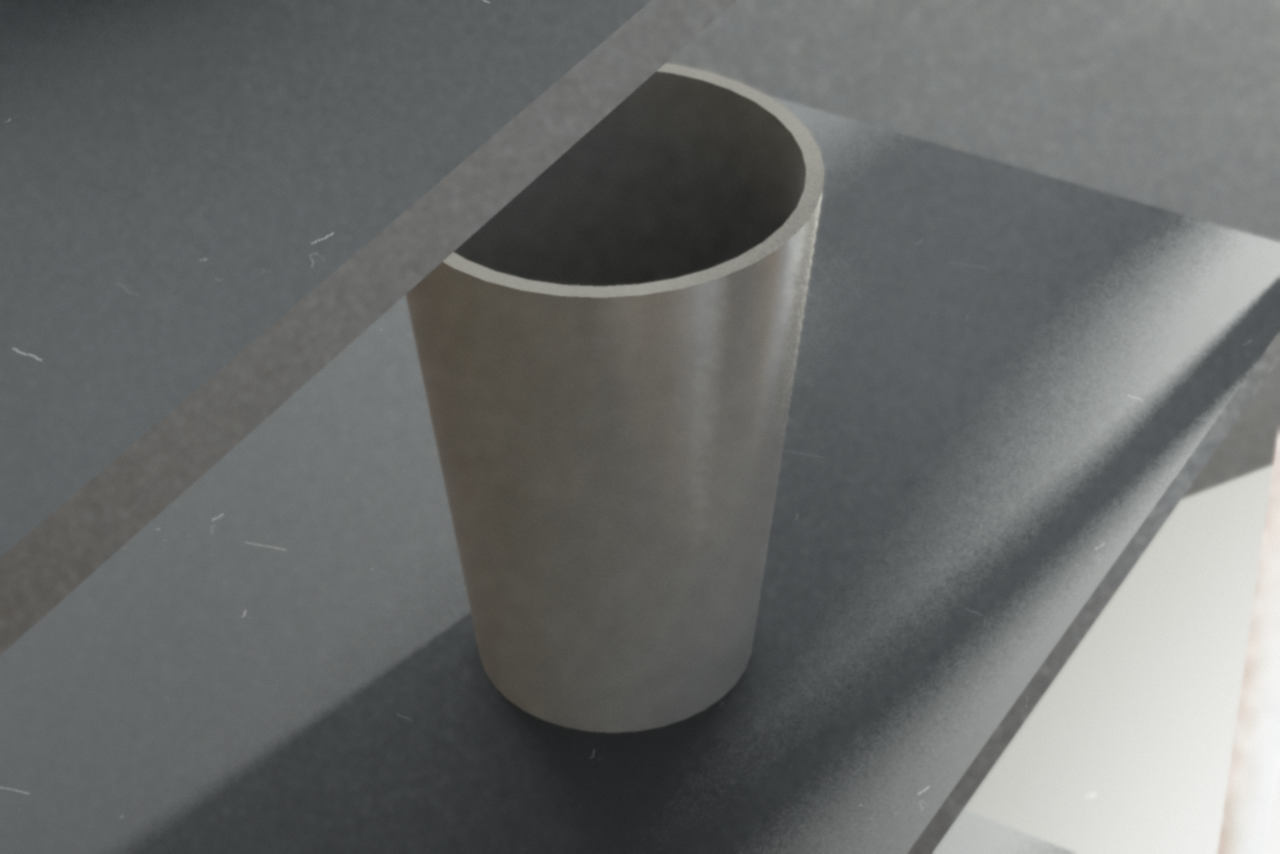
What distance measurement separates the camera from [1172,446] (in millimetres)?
596

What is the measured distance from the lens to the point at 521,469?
1.613 ft

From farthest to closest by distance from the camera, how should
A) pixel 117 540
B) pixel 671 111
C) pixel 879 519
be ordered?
pixel 879 519, pixel 671 111, pixel 117 540

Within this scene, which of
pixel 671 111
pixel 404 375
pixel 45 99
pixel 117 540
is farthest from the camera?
pixel 404 375

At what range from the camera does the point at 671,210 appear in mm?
528

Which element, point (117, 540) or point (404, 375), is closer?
point (117, 540)

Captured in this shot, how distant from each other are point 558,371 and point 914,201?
213 mm

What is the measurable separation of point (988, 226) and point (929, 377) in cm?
5.8

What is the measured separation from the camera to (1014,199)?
668 millimetres

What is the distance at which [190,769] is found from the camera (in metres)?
0.526

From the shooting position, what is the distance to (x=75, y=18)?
32.6cm

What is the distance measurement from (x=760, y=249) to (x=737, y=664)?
0.320ft

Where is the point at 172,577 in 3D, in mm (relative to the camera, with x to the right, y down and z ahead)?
(-89, 29, 568)

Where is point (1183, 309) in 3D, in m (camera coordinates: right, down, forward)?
(0.115, -0.025, 0.633)

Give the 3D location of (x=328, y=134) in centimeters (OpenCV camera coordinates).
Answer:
(-3.2, -3.0, 30.6)

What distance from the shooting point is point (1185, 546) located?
1223 millimetres

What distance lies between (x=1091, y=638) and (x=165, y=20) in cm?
89.3

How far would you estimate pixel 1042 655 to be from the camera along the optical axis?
1.794ft

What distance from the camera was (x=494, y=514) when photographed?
0.504m

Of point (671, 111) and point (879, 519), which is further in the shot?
point (879, 519)

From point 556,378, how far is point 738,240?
6.2 centimetres

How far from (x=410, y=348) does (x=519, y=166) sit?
0.315 m
